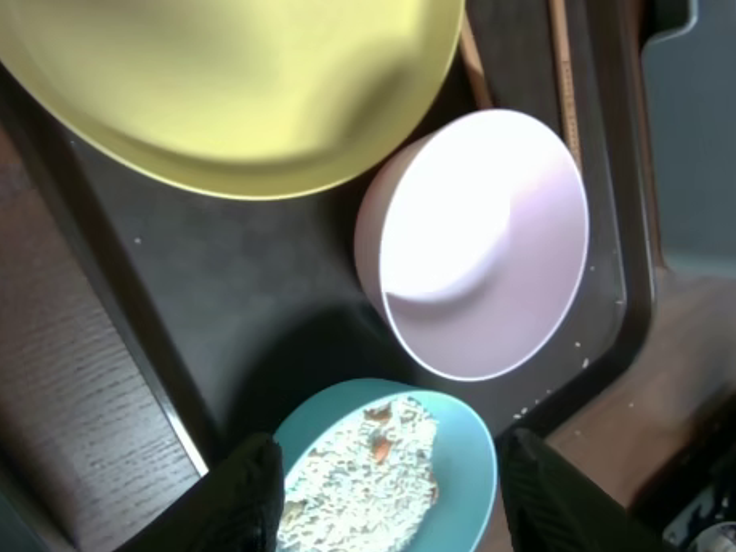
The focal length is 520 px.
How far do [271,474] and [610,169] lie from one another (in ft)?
0.997

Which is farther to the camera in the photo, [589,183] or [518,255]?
[589,183]

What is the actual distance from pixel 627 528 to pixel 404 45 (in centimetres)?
21.7

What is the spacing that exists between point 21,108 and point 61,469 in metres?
0.133

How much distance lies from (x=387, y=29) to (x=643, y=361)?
306 mm

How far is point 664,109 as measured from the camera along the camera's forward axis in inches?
12.72

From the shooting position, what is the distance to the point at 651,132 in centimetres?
33.6

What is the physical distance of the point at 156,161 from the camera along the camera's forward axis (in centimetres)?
18.7

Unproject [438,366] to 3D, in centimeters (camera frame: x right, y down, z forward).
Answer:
(3.1, 3.9, 22.6)

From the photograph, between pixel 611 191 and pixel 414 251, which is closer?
pixel 414 251

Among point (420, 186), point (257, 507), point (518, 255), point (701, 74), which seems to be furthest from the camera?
point (701, 74)

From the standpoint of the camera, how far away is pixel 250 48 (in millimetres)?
204

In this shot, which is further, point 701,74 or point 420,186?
point 701,74

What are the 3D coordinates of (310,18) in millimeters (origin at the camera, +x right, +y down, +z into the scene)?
(-23, -105, 213)

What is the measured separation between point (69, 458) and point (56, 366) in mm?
37

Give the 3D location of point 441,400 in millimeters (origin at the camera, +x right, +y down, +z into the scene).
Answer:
(33, 56, 233)

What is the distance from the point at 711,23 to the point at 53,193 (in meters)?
0.336

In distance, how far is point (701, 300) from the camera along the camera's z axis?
1.345 feet

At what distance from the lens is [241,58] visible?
20.3 cm

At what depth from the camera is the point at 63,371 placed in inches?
7.75

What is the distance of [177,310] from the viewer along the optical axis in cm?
21.2

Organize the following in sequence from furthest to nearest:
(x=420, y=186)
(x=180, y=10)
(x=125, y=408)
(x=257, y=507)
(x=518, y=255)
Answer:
1. (x=518, y=255)
2. (x=420, y=186)
3. (x=125, y=408)
4. (x=180, y=10)
5. (x=257, y=507)

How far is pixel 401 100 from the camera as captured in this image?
23.0 centimetres
